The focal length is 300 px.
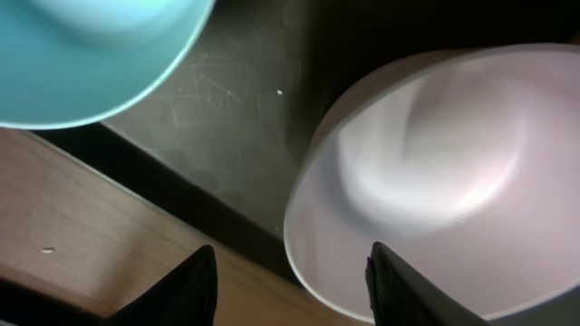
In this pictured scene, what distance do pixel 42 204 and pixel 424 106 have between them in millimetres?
202

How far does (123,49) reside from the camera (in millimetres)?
109

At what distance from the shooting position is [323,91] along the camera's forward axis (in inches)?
4.90

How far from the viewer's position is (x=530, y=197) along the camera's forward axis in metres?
0.13

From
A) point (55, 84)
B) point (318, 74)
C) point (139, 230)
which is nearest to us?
point (55, 84)

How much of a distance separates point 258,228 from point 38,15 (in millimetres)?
133

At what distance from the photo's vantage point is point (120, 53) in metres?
0.11

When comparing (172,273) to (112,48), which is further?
(112,48)

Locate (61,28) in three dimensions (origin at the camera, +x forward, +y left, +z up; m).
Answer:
(0.108, 0.084, 0.050)

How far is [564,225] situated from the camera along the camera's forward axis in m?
0.12

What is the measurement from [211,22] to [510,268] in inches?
6.53

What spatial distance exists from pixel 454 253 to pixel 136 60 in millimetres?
166

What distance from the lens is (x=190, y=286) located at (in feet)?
0.24

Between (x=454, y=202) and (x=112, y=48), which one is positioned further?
(x=454, y=202)

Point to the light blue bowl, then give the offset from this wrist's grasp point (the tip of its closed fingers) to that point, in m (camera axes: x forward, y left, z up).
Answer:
(91, 54), offset (0.013, 0.073, 0.075)

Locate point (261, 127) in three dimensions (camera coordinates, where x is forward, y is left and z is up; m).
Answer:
(0.134, 0.012, 0.016)

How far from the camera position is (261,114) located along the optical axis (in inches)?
5.14

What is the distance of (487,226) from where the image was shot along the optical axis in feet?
0.47
